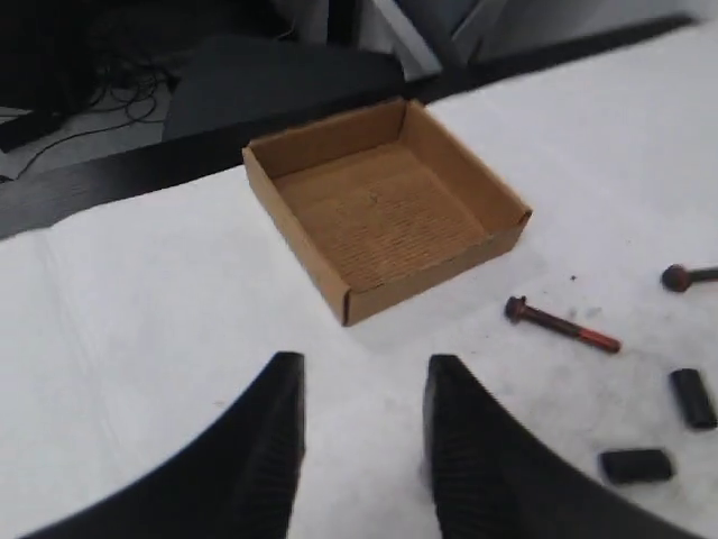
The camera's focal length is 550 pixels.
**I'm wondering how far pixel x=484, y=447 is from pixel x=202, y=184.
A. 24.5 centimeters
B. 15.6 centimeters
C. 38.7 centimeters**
C

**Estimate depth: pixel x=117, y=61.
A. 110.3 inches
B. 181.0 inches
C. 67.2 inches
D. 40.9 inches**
C

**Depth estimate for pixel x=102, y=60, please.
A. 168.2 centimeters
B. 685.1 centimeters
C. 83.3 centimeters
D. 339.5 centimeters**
A

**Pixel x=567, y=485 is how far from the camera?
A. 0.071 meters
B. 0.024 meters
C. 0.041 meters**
A

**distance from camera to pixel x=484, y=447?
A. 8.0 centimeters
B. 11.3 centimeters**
A

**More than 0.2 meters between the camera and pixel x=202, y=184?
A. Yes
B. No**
A

